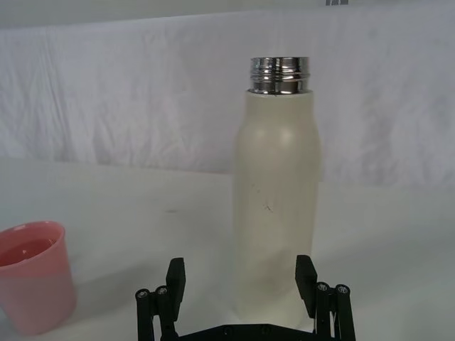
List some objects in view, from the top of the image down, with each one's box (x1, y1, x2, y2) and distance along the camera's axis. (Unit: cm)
- white cloth curtain: [0, 3, 455, 186]; 61.6 cm
- cream metal bottle: [233, 58, 321, 328]; 18.4 cm
- pink cup: [0, 221, 76, 335]; 23.4 cm

